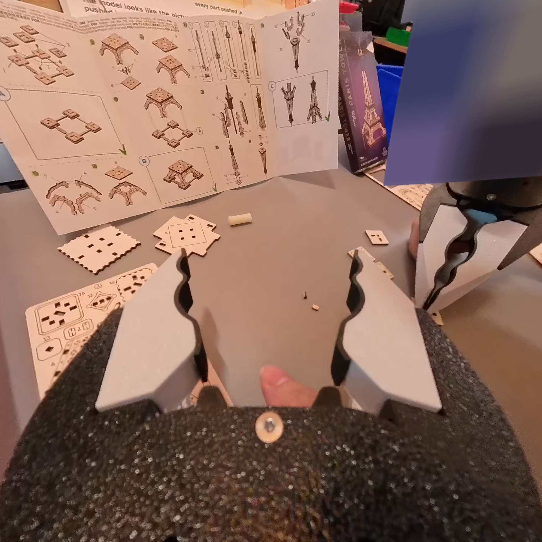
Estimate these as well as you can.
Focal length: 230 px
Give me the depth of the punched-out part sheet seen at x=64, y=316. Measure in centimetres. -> 16.6 centimetres
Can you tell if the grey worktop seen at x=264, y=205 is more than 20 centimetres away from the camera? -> Yep
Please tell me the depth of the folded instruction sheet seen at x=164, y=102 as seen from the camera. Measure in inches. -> 9.1 inches
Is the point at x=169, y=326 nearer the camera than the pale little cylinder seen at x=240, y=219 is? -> Yep
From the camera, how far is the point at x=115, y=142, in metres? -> 0.219 metres
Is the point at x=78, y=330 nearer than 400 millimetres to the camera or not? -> Yep
